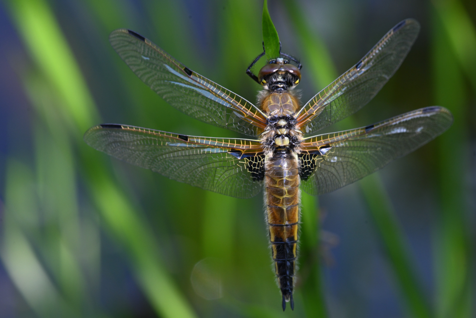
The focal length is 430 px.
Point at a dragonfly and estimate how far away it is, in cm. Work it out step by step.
Pixel: (272, 133)
Edge pixels: (86, 133), (440, 133)
Apparent size = 440 - 86 = 354 px
Real size ≈ 6.3 cm
Distance = focal length · real size / apparent size = 430 · 6.3 / 354 = 7.7 cm
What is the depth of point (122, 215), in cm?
9.8
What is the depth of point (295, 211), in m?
0.073
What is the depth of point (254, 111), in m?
0.077
